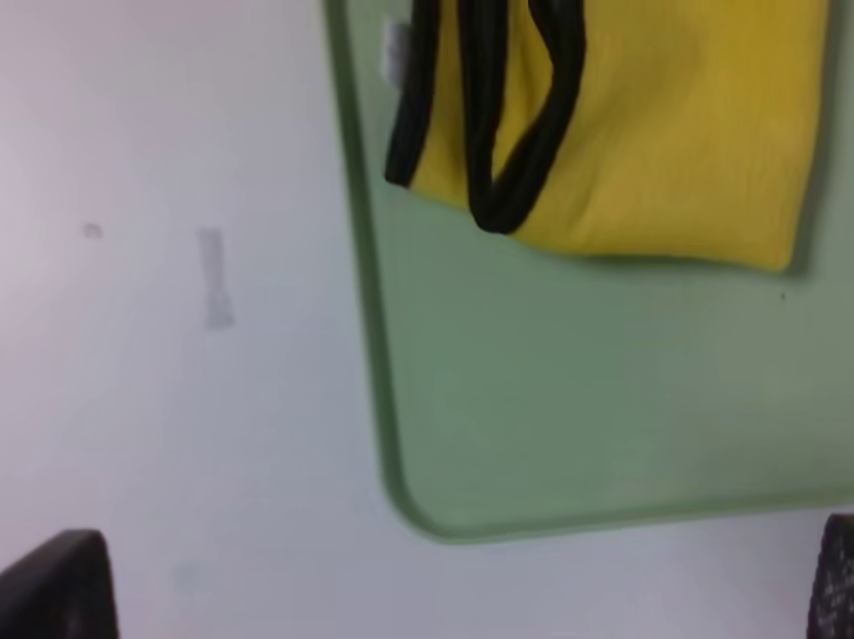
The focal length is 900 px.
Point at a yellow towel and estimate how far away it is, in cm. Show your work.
Location: (592, 127)
Endpoints: (401, 103), (814, 136)
Size in pixels = √((814 - 401)² + (136 - 103)²) = 414 px
Actual size ≈ 15.7 cm
Distance from the camera = focal length × actual size / size in pixels = 900 × 15.7 / 414 = 34.1 cm
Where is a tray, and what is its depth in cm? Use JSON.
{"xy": [557, 393], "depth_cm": 38.9}
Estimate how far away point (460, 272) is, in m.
0.385
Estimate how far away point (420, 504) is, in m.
0.390
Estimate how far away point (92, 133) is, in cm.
37.6
